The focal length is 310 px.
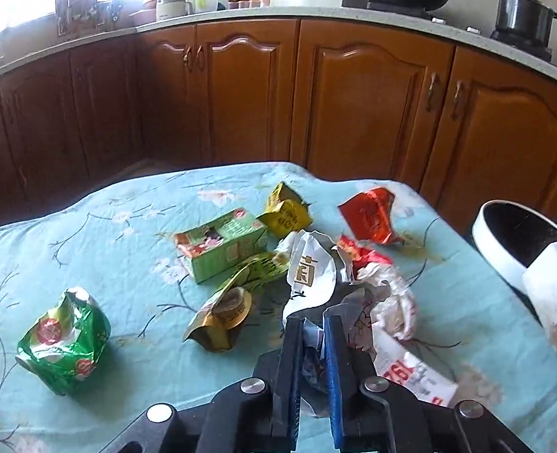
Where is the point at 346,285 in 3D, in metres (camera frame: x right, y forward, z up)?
(0.031, 0.135, -0.027)

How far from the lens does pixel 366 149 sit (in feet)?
2.900

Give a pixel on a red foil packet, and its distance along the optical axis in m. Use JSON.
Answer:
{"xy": [371, 217], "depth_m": 0.334}

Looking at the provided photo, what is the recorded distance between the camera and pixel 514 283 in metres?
0.273

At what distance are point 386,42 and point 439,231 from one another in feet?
1.967

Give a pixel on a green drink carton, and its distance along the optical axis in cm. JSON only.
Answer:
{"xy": [222, 252], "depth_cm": 29.4}

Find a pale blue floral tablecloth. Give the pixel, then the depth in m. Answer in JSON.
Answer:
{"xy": [111, 232], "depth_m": 0.353}

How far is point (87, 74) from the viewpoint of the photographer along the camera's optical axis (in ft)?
3.450

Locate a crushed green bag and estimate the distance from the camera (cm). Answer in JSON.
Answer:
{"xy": [64, 346], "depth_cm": 19.2}

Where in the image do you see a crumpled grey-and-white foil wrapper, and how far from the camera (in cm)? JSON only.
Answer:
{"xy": [315, 286], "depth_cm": 14.3}

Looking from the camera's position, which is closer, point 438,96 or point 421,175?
point 438,96

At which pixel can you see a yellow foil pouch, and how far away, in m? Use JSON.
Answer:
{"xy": [285, 214], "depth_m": 0.316}

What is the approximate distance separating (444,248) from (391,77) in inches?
23.34

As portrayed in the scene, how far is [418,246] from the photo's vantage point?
33.5cm

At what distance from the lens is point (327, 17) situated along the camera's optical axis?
2.379 ft

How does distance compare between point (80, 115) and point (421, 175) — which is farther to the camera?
point (80, 115)

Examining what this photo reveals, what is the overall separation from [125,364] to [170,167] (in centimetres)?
136.8

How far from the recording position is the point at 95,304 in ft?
0.708

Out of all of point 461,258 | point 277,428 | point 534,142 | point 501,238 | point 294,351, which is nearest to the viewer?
point 277,428

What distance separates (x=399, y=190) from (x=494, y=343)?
26.9cm

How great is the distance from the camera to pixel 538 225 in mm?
364

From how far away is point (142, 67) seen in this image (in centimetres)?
122.4

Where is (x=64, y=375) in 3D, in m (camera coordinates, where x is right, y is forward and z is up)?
(-0.167, 0.172, -0.106)
